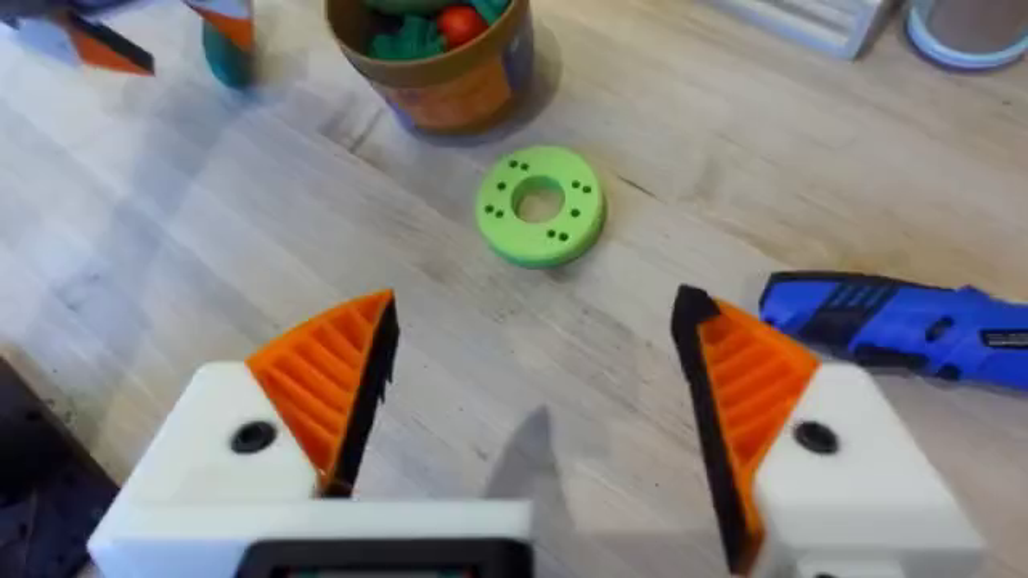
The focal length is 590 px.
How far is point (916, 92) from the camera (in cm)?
40.4
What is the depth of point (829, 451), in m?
0.133
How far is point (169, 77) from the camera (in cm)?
53.6
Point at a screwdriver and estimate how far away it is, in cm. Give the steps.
Pixel: (900, 328)
Edges: (890, 369), (903, 281)
Size in the image = √((903 − 890)² + (369 − 281)²) = 89 px
True size ≈ 4.9 cm
Depth = focal length × true size ÷ size in the image = 590 × 4.9 ÷ 89 = 32.5 cm
